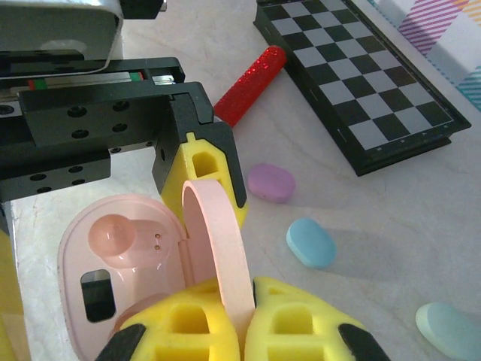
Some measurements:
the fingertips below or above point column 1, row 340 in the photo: above
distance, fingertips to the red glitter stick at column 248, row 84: 37.1 cm
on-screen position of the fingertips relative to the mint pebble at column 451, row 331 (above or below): above
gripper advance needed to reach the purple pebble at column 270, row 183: 25.3 cm
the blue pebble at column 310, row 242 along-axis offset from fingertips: 19.6 cm
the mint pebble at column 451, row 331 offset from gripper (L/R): right by 21.3 cm
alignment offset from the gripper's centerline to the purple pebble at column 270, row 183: right by 3.8 cm / down by 8.7 cm
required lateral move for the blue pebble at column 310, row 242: right
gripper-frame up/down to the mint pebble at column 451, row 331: down by 19.2 cm
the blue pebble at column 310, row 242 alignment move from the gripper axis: right by 7.8 cm / down by 13.2 cm
